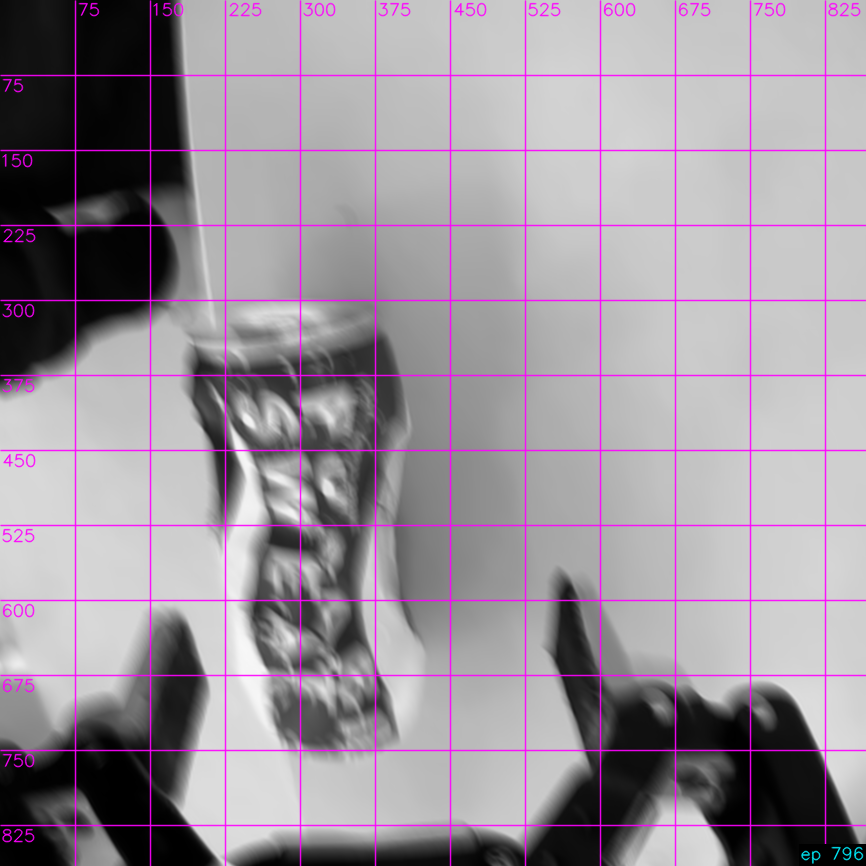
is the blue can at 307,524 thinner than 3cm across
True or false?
false
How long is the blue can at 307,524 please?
13.2cm
